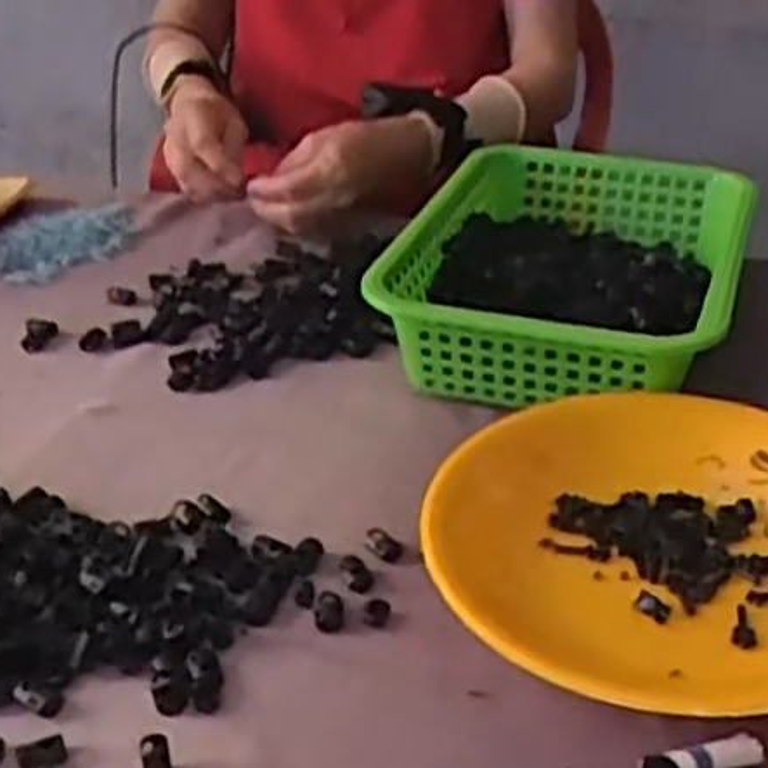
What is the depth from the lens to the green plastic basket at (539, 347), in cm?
81.4
